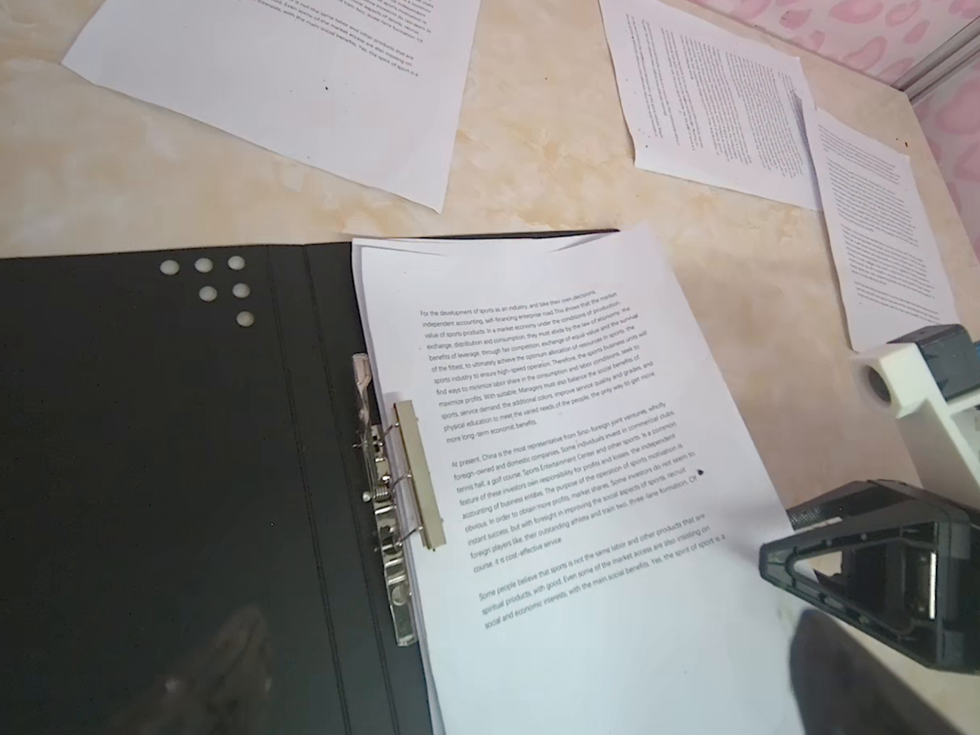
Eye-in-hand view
how much distance between gripper fingers and the sheet @ x=286, y=15
Report lengths in cm. -> That's about 39.0 cm.
